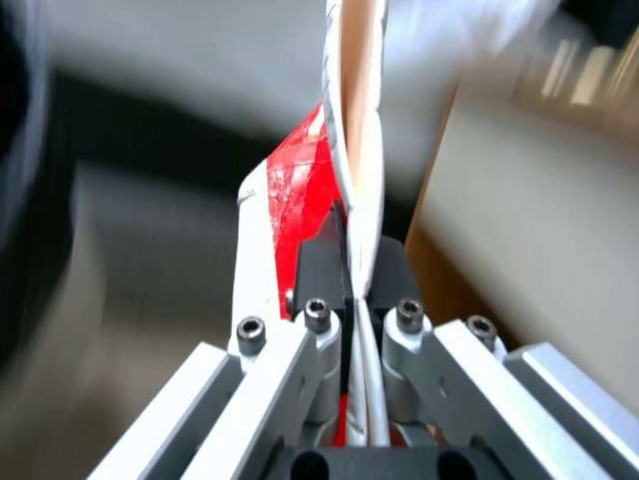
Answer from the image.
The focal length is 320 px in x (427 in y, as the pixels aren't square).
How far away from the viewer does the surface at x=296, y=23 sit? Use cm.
Approximately 45.4 centimeters.

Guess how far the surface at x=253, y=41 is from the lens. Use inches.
Looks like 17.7 inches.

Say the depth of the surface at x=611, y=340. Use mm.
Roughly 282 millimeters.

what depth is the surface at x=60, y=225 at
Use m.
That's 0.488 meters.

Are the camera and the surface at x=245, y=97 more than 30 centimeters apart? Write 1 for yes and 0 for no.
1

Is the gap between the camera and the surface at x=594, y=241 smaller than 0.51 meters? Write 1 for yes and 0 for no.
1

